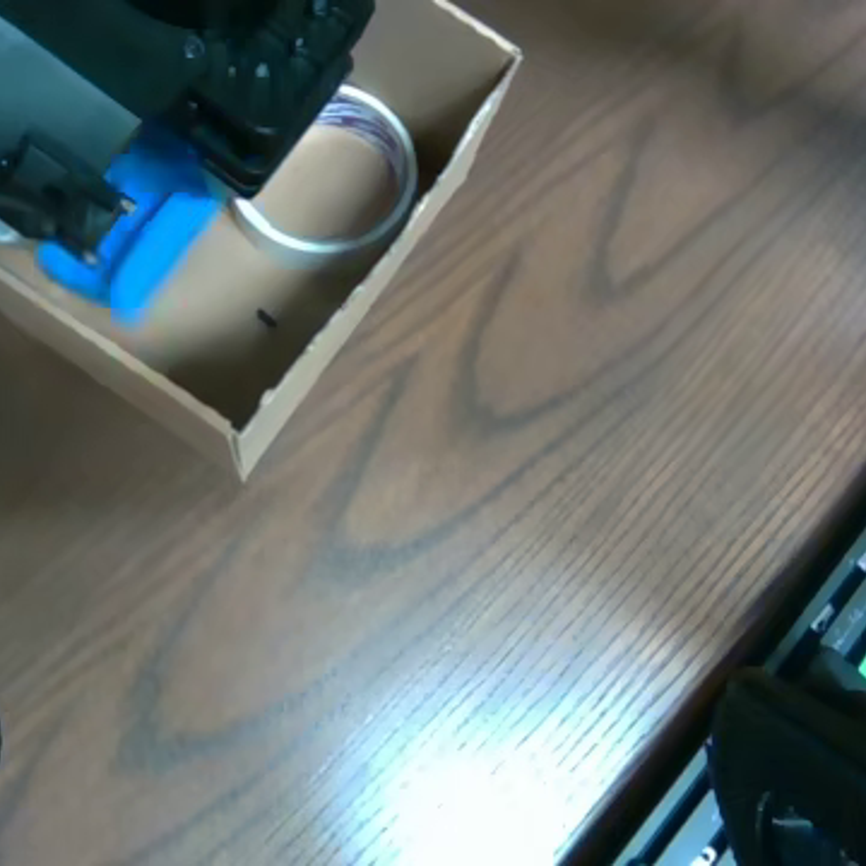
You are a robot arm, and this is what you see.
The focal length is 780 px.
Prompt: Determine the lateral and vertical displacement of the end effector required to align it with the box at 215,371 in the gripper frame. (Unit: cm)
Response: Left by 6.2 cm, down by 6.3 cm.

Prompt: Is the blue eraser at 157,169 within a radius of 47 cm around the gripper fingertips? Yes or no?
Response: Yes.

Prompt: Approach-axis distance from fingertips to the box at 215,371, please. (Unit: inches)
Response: About 10.7 in.

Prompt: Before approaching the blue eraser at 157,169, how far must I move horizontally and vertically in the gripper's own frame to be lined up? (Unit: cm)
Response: Left by 7.1 cm, up by 3.2 cm.

